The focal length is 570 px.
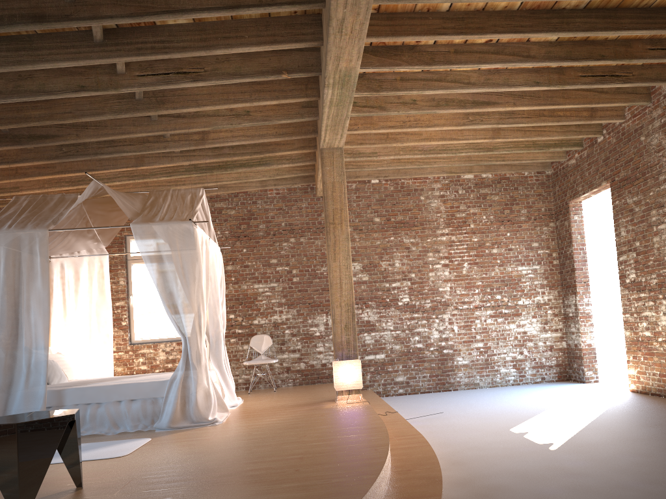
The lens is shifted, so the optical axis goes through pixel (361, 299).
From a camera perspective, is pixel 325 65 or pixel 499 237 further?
pixel 499 237

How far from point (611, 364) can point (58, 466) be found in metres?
15.4

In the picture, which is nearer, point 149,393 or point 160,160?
point 149,393

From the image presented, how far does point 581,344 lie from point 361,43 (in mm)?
6640

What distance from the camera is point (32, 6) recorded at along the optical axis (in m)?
4.19

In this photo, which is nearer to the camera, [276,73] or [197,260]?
[276,73]

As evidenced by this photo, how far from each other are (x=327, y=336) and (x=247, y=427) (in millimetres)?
4195

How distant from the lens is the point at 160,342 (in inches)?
370

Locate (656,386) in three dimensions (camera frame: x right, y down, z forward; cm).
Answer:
(383, 113, 743)

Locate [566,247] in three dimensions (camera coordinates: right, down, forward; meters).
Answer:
(3.46, -0.87, 9.71)

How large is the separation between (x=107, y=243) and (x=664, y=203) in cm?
704

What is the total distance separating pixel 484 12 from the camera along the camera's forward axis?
16.9 ft

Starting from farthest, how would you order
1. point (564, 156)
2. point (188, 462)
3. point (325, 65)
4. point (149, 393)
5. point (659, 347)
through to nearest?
1. point (564, 156)
2. point (659, 347)
3. point (149, 393)
4. point (325, 65)
5. point (188, 462)

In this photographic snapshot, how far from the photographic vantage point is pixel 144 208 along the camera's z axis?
6.38m

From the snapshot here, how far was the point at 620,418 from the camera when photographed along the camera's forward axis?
20.0 feet

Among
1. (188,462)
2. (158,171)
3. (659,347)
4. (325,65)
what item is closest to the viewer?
(188,462)

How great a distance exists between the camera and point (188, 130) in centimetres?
599

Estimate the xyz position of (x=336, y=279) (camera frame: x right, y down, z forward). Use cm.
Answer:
(-31, -24, 700)

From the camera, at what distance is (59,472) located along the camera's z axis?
4.08 m

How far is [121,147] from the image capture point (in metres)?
7.07

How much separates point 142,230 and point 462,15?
12.3ft

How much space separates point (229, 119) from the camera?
261 inches

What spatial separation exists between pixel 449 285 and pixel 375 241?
1470 millimetres
